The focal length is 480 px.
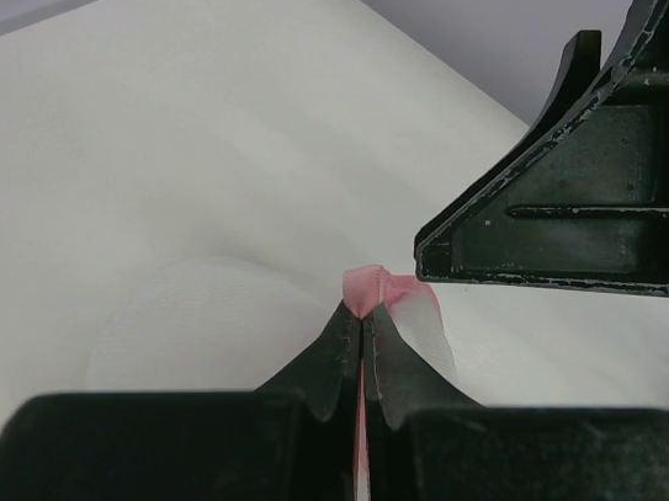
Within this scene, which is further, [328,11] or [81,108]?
[328,11]

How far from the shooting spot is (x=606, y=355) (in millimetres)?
450

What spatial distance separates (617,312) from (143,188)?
1.552 feet

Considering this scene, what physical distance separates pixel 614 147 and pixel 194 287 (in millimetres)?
312

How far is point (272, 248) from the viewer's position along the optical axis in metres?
0.41

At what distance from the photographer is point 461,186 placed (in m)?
0.51

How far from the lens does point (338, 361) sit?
0.09m

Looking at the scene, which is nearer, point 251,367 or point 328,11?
point 251,367

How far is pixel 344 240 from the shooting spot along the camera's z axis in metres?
0.44

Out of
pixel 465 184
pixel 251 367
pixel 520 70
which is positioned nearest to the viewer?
pixel 251 367

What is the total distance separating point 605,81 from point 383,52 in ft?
1.62

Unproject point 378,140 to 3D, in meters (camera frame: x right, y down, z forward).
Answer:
(0.048, -0.117, 0.511)

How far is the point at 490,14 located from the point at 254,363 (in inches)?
19.83

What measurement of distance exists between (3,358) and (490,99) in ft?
1.87

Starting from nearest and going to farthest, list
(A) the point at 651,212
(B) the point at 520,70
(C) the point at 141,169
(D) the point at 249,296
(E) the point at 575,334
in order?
(A) the point at 651,212 < (D) the point at 249,296 < (C) the point at 141,169 < (E) the point at 575,334 < (B) the point at 520,70

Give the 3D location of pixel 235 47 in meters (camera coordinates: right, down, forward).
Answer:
(-0.107, -0.221, 0.526)

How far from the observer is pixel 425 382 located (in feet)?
0.27

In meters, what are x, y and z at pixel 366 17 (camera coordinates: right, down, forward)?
(0.042, -0.302, 0.620)

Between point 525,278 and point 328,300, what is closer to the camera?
point 525,278

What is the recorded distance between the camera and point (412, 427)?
0.113ft

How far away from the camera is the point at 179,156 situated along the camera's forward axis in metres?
0.43

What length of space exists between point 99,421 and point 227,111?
474mm

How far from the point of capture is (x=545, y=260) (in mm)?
151
